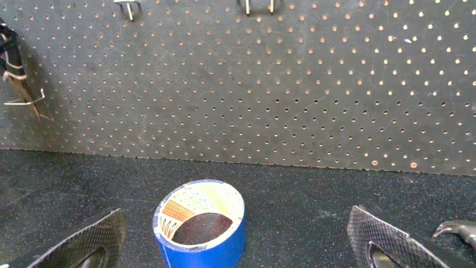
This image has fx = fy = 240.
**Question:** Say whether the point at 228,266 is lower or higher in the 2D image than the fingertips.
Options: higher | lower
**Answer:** lower

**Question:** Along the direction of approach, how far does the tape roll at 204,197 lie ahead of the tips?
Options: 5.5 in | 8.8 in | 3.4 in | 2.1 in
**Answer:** 5.5 in

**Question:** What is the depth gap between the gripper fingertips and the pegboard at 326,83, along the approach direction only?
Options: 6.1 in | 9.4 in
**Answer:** 9.4 in

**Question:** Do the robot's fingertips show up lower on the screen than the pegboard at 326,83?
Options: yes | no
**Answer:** yes

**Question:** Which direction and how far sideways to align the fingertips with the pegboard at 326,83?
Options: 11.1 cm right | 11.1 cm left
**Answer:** 11.1 cm right

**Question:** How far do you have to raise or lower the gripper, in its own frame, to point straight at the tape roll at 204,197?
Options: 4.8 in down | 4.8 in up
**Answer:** 4.8 in down

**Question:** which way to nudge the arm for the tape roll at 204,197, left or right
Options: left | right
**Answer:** left

